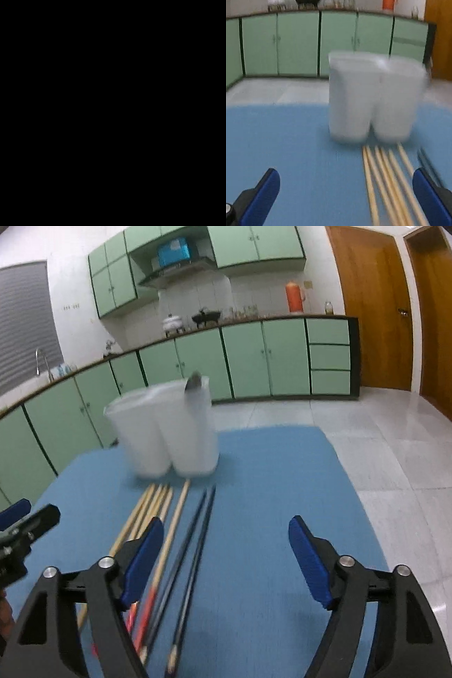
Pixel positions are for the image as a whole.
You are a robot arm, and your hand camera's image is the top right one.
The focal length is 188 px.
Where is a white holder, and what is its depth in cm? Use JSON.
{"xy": [373, 98], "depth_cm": 26.4}
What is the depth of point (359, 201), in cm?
20.0
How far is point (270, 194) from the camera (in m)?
0.094
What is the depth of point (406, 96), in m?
0.257
